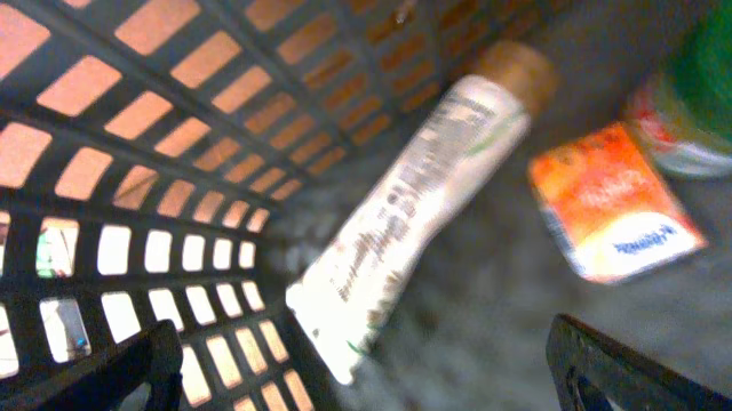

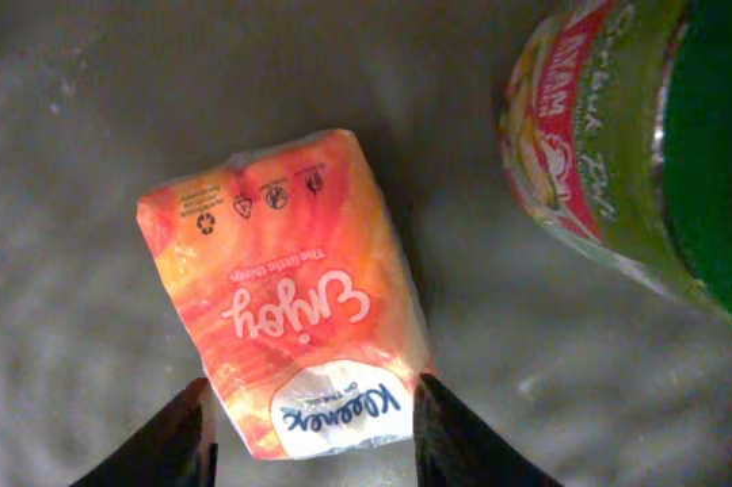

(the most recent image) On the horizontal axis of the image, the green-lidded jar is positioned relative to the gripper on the right.
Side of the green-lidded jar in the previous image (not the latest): right.
